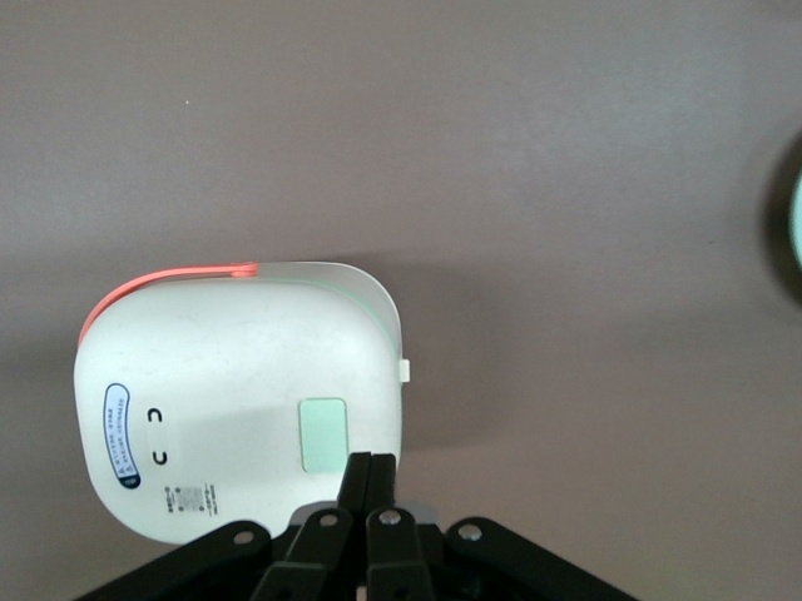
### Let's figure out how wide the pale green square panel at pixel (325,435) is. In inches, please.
1.0 inches.

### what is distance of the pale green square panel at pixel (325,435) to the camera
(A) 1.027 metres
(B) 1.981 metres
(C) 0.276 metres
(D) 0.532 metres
C

